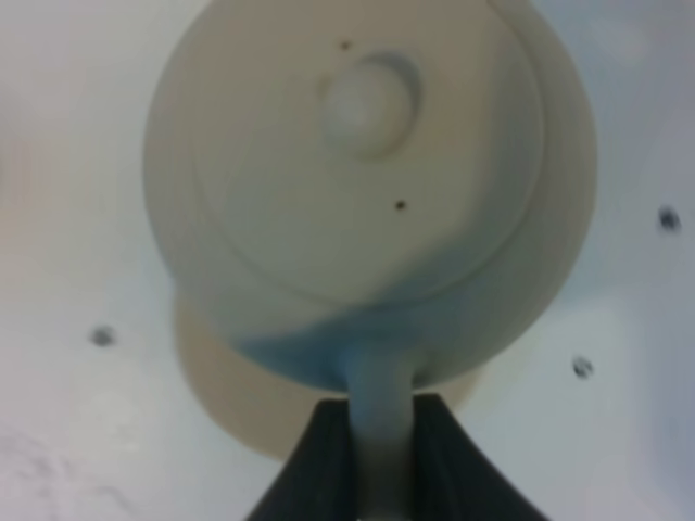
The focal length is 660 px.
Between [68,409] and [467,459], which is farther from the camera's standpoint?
[68,409]

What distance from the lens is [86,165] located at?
0.228m

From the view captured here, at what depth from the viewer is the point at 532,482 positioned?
0.802 ft

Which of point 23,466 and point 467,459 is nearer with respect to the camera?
point 467,459

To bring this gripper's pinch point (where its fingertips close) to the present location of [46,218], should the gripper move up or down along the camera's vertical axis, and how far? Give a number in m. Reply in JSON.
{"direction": "up", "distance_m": 0.045}

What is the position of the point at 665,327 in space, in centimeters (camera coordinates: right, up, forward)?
(11.5, -2.4, 24.3)

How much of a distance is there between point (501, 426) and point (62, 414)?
0.155m

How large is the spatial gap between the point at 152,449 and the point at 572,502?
6.06 inches

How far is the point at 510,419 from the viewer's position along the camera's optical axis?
0.242m

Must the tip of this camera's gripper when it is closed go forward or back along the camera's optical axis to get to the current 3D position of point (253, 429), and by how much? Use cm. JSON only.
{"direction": "forward", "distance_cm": 11.5}

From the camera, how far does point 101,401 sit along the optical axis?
0.233 meters

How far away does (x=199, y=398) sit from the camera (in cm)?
23.4

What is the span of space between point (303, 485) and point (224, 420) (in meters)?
0.155

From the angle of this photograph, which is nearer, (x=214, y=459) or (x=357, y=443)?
(x=357, y=443)

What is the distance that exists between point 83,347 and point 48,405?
2.4 centimetres

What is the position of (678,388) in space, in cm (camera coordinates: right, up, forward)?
(12.0, -4.6, 24.6)

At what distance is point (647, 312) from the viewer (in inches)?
9.55

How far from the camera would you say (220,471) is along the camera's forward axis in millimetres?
237

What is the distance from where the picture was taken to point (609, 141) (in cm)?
23.8

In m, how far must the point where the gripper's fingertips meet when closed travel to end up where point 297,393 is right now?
0.115

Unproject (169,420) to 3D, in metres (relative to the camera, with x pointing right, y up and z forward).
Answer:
(-0.063, -0.056, 0.235)

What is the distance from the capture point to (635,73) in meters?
0.237

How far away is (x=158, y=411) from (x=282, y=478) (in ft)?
0.517

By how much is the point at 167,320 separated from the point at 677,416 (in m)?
0.188

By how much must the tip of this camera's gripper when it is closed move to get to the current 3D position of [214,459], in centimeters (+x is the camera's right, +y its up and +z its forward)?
(-5.1, -4.0, 11.7)
